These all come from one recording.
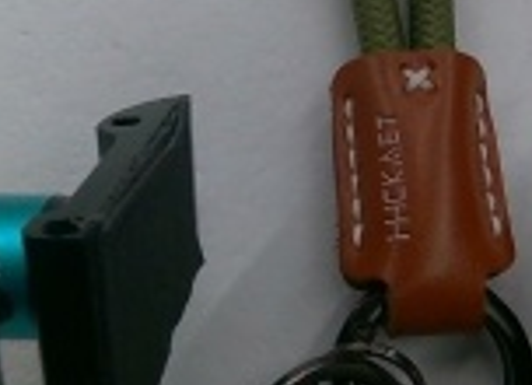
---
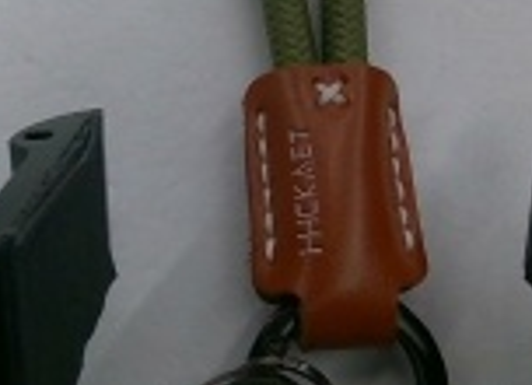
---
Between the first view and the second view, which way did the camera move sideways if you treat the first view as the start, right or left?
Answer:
Right.
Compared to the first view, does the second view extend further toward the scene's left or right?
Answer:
Right.
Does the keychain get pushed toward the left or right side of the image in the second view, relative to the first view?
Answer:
Left.
